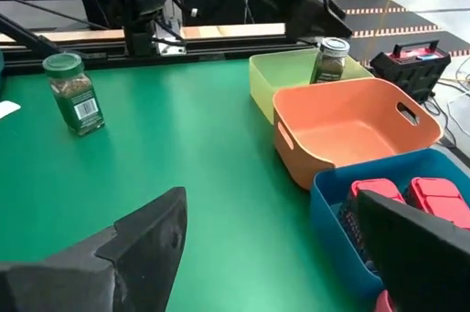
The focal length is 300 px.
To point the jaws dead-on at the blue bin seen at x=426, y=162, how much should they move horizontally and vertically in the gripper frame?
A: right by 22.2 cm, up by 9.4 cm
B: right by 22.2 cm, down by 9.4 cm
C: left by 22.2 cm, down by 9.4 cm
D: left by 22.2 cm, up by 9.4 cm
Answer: B
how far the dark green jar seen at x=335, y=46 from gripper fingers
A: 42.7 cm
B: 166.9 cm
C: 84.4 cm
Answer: A
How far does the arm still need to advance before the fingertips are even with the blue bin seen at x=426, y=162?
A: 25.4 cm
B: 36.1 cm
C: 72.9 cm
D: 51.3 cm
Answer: A
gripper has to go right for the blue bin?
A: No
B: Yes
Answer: B
